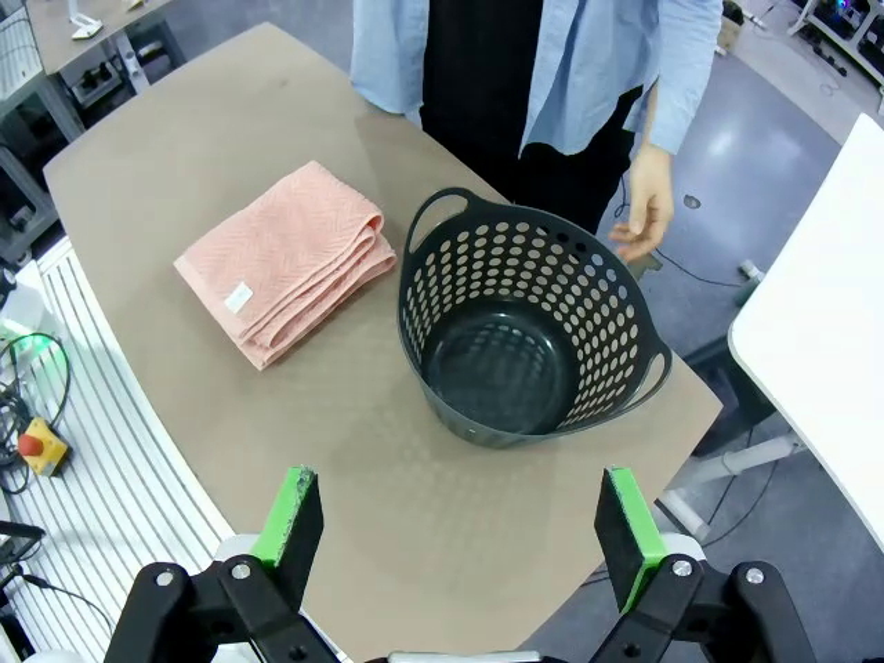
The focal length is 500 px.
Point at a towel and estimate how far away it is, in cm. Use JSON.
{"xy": [290, 256], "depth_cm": 63.5}
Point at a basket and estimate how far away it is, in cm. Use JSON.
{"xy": [532, 344], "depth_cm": 66.2}
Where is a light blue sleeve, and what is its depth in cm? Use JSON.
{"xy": [688, 21], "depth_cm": 49.5}
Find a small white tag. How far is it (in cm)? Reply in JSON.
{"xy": [241, 296], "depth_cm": 61.3}
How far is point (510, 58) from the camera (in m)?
0.615
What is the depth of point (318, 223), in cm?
65.2
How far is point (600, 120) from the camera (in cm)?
62.8
